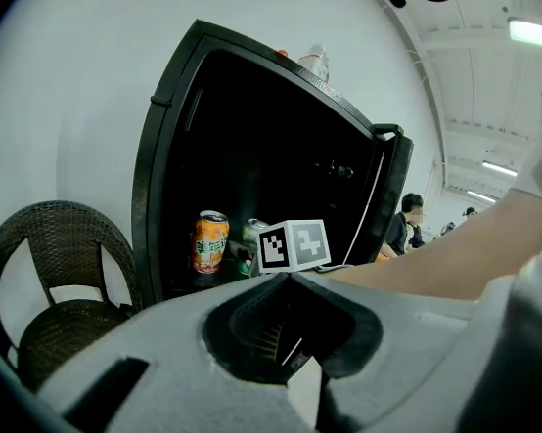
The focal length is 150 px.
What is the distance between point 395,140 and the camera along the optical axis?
0.651ft

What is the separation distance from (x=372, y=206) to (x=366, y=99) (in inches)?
36.52

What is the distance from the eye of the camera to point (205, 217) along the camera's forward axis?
0.865 feet

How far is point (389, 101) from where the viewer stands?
74.8cm

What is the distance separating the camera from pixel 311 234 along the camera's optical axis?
0.20m

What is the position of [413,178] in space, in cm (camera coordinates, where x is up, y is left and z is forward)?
(48.7, -193.4, 144.0)

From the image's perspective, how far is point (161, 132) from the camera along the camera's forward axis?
12.0 cm

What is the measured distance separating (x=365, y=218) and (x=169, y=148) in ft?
1.14

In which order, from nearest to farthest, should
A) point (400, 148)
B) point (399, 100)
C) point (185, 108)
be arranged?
point (185, 108) → point (400, 148) → point (399, 100)

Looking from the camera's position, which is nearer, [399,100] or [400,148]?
[400,148]

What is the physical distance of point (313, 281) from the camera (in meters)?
0.09

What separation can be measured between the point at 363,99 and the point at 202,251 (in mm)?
1128

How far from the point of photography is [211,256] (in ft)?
0.91

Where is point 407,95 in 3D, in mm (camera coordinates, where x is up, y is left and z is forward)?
(1215, -1358, 823)

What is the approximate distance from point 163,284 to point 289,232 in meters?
0.20

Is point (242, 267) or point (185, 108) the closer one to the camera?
point (185, 108)

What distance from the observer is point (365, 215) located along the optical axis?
277mm

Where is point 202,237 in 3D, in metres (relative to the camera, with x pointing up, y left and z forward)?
(-0.038, 0.125, 0.259)

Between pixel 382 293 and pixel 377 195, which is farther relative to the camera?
pixel 377 195

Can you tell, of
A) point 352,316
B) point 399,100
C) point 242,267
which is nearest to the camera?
point 352,316

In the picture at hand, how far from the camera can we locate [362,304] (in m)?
0.06

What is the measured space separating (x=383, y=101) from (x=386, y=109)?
90 millimetres

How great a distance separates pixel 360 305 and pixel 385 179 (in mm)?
262
